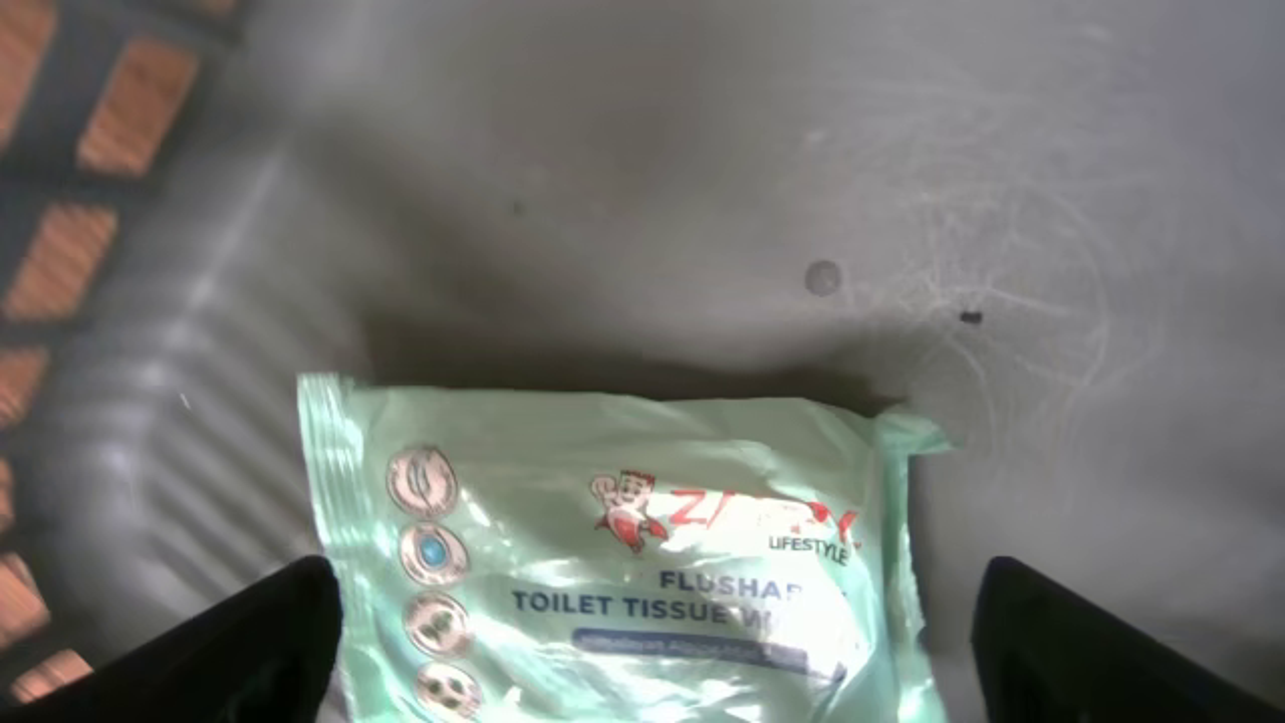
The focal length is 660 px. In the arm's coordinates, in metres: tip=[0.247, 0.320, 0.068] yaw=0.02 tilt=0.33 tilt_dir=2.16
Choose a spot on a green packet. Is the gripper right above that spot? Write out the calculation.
Green packet: pixel (623, 559)
Going straight down, the gripper lands at: (660, 535)
Offset right in the image ≈ -0.006 m
Offset up in the image ≈ -0.005 m
Image right, in the arm's axes = (cos(yaw), sin(yaw)) = (cos(0.02), sin(0.02)) = (1.000, 0.020)
Image up, in the arm's axes = (-sin(yaw), cos(yaw)) = (-0.020, 1.000)
Move = offset right × image right + offset up × image up = -0.006 × (1.000, 0.020) + (-0.005) × (-0.020, 1.000) = (-0.006, -0.005) m
Target = tip + move = (0.247, 0.320) + (-0.006, -0.005) = (0.241, 0.315) m
Distance to move = √((-0.006)² + (-0.005)²) = 0.008 m
Lined up (within 0.02 m)? 0.008 < 0.02, so yes
